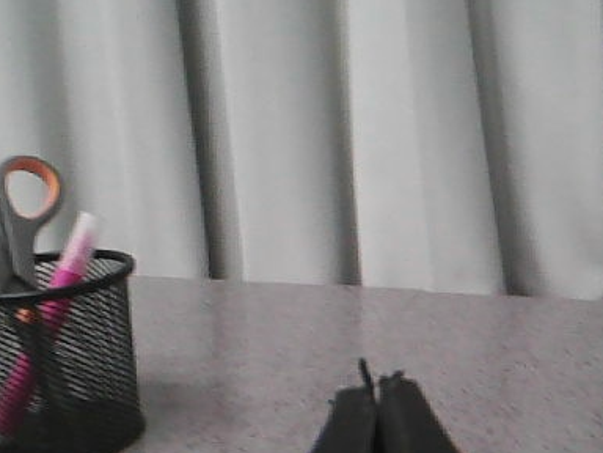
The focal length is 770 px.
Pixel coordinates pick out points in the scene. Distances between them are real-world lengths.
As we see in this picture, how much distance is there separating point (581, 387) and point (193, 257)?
42.1cm

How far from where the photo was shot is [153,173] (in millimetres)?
748

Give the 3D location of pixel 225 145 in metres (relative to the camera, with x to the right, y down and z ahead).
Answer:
(-0.072, -0.077, 0.746)

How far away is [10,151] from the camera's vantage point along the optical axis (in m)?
0.817

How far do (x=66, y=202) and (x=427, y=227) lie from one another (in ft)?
1.301

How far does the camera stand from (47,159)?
2.671 ft

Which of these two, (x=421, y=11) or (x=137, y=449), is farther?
(x=421, y=11)

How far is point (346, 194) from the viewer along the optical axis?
0.715 m

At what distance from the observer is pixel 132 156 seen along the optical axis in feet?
2.458

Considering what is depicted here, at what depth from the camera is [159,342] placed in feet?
1.916

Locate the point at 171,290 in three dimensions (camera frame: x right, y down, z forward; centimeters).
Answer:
(-11.7, 5.8, 71.5)

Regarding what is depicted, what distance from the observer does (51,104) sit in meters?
0.814

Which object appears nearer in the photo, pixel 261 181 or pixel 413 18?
pixel 413 18

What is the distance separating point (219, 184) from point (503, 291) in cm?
29.1

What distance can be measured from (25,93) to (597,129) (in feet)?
1.796

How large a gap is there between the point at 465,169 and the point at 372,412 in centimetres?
55.5

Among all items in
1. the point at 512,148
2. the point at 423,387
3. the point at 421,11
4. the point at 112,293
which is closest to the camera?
the point at 112,293

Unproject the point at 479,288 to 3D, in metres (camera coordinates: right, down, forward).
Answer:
(0.154, 0.054, 0.653)

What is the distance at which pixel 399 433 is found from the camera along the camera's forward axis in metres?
0.094

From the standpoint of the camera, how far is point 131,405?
1.411 ft

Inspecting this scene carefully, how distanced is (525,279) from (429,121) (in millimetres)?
170

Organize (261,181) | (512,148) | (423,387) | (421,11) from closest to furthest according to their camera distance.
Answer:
(423,387)
(421,11)
(512,148)
(261,181)

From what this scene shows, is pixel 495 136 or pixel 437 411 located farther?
pixel 495 136
